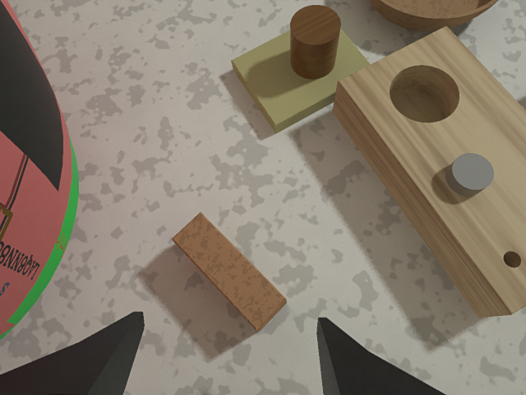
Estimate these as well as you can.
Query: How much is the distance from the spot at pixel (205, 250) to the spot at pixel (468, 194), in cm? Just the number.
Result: 12.1
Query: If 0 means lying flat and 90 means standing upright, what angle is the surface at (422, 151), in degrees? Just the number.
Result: 0
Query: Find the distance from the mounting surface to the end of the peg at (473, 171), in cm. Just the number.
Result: 0.8
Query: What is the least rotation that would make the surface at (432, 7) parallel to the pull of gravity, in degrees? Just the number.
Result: 90
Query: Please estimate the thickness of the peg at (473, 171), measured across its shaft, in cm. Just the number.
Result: 1.8
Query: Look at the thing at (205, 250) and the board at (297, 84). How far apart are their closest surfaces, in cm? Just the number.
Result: 6.5
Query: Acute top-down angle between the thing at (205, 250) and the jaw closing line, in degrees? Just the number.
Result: 44
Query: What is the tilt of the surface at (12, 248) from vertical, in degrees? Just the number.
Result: 13
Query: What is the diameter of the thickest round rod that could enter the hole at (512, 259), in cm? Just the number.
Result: 0.7
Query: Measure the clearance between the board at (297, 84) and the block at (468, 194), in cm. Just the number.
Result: 0.5
